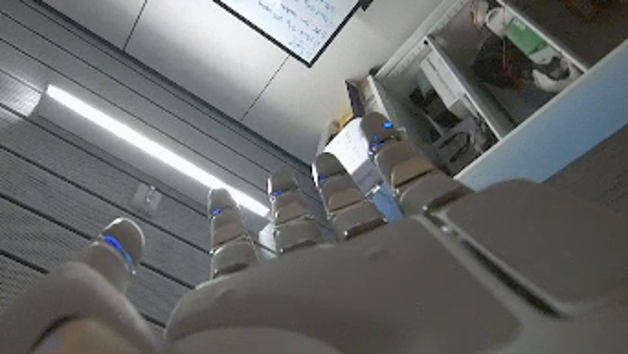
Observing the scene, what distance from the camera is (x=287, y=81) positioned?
2.611 m

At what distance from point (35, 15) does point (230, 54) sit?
1164 millimetres

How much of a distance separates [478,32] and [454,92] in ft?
1.432

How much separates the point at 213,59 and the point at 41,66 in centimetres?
101.4

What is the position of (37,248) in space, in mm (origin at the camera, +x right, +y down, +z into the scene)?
(-1007, 248, 1315)

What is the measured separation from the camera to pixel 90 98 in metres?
1.921

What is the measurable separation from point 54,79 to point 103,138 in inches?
17.76

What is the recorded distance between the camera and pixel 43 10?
6.689 feet

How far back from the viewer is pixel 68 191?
153.4 cm

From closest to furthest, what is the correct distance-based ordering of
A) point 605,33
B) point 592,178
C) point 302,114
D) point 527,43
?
point 592,178 → point 527,43 → point 605,33 → point 302,114

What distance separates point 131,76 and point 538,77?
2023mm

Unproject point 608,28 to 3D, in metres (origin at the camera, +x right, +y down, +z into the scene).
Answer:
(1.345, -0.668, 2.306)

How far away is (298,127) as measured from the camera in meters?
2.828

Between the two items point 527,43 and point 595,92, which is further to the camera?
point 527,43

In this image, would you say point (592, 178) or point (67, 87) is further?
point (67, 87)

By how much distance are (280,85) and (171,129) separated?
767 mm

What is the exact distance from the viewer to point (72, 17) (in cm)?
216.0

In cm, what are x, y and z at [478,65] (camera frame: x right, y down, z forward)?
(80.0, -54.1, 233.1)

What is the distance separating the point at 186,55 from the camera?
94.80 inches

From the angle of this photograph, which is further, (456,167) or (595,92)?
(456,167)

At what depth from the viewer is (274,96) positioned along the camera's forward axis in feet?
8.742

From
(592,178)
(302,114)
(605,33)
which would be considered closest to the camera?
(592,178)

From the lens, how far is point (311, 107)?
2.740 m
